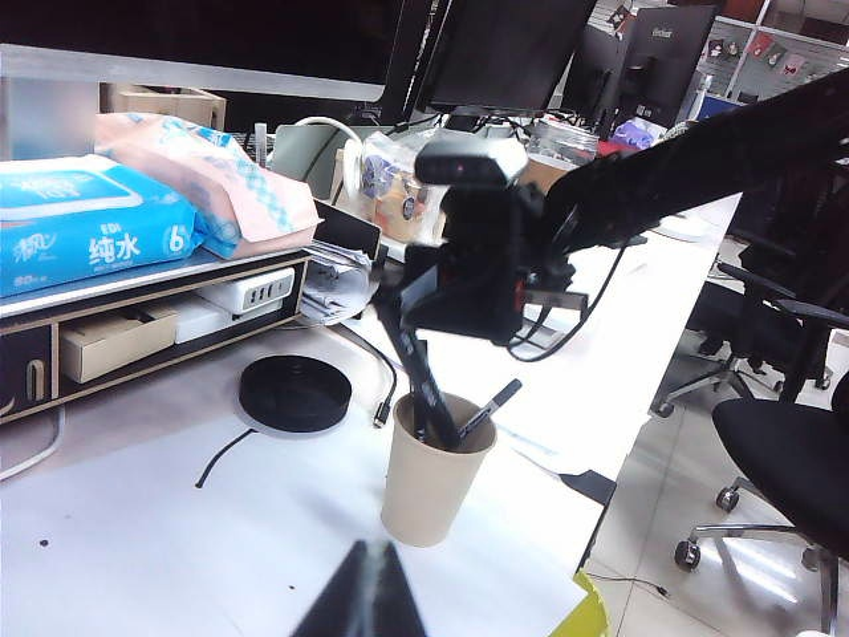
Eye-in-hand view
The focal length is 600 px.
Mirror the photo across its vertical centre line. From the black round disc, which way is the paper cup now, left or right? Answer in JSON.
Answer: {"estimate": "left"}
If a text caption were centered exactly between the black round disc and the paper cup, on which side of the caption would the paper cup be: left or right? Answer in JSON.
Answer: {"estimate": "right"}
